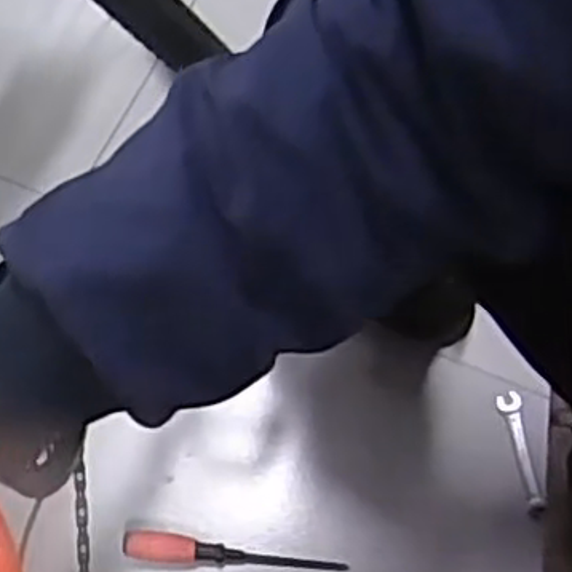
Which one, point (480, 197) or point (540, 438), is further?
point (540, 438)

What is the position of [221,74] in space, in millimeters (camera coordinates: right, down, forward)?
(-26, -86, 410)

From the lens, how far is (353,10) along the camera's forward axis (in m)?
0.39

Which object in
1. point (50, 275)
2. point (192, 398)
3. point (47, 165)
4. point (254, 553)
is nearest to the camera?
point (50, 275)

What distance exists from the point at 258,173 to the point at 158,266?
0.05 m

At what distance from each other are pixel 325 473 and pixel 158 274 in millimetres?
629

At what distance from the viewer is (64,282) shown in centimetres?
37.0

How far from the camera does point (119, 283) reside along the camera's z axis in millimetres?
373

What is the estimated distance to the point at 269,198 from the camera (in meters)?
0.39

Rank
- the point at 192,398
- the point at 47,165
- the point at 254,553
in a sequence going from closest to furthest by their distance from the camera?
the point at 192,398 < the point at 254,553 < the point at 47,165

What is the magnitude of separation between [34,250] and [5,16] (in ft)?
2.90

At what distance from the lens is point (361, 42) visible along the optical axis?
1.261ft

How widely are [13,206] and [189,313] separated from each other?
760mm

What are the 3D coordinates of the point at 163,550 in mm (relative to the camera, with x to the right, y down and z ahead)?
(-111, 240, 926)

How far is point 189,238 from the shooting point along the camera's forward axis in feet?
1.25

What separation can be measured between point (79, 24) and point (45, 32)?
0.140ft

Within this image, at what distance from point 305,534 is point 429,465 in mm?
134

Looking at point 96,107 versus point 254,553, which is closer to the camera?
point 254,553

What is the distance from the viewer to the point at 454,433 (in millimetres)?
986

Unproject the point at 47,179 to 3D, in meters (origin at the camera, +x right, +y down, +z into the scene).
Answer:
(-0.265, -0.118, 1.112)

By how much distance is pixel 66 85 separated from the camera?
115.9cm

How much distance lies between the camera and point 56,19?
118.4cm
